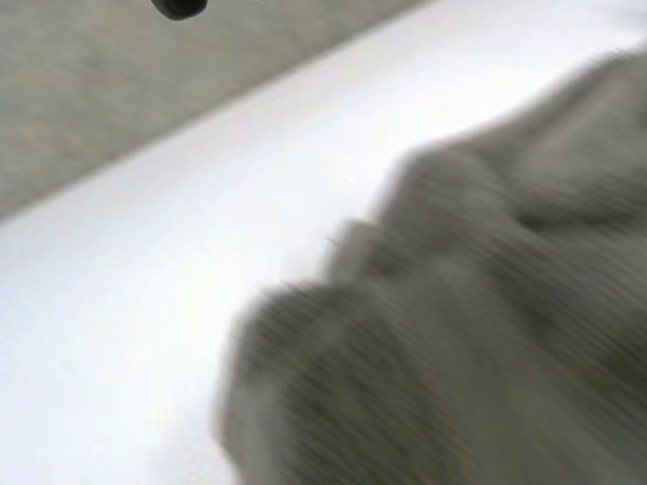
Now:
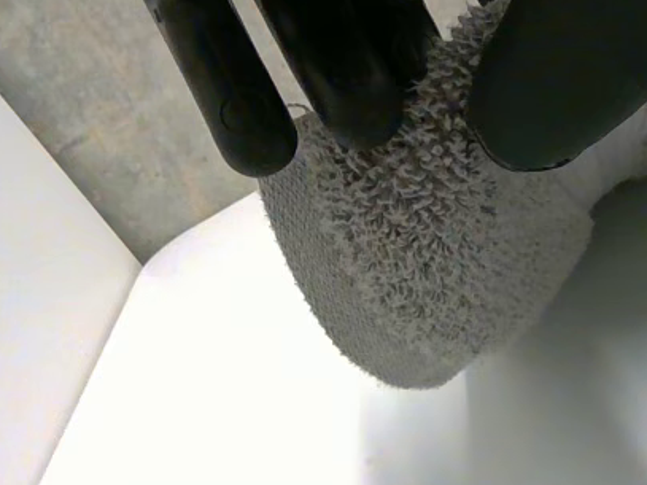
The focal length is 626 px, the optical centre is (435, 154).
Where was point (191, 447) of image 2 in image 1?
out of view
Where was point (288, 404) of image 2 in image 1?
out of view
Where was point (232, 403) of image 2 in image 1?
out of view
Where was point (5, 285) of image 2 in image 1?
out of view
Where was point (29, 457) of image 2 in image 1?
out of view
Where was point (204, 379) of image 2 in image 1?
out of view
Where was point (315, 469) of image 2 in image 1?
out of view
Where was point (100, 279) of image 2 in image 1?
out of view
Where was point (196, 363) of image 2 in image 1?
out of view
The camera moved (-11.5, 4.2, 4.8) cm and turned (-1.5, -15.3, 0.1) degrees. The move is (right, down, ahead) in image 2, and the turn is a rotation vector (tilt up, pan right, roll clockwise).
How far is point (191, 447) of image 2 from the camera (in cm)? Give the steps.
Same point in image 1: out of view, so can't triangulate
Depth by eye: about 32.9 cm
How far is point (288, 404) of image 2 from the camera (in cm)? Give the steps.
Same point in image 1: out of view, so can't triangulate
Depth by eye: about 32.0 cm
